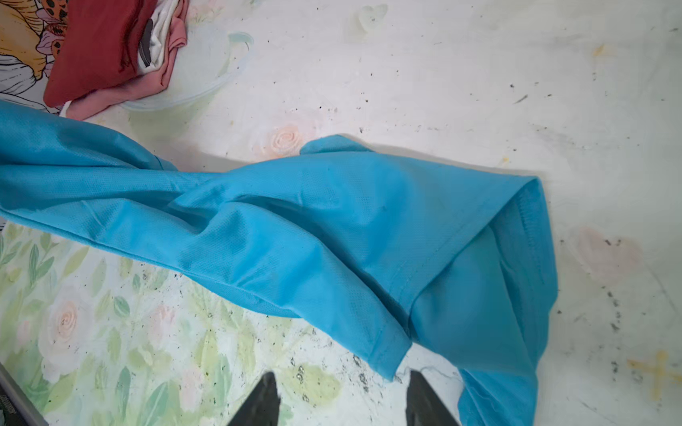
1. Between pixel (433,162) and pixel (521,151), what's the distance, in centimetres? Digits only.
6.6
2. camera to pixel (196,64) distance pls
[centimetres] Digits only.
40.4
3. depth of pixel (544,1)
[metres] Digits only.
0.240
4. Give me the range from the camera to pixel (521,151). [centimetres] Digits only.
21.0
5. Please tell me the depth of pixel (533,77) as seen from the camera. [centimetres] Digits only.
22.4
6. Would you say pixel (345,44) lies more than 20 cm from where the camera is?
Yes.
